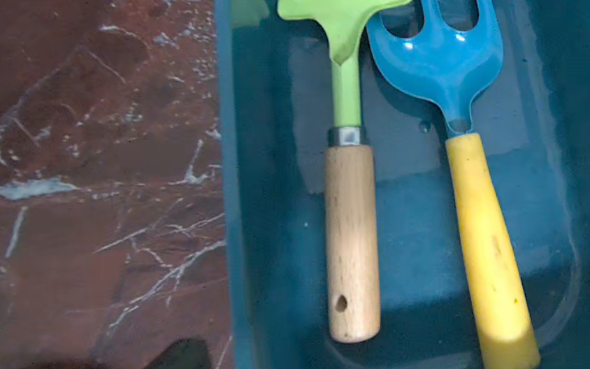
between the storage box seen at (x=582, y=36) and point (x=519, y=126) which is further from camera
The farther one is point (x=519, y=126).
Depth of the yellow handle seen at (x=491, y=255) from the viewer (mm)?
It's 202 mm away.
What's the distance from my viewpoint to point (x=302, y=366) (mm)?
The depth is 219 mm.
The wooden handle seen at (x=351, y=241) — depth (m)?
About 0.217 m.
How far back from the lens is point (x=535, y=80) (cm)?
It's about 22.6 cm away.
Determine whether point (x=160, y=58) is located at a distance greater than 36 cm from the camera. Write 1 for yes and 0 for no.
0
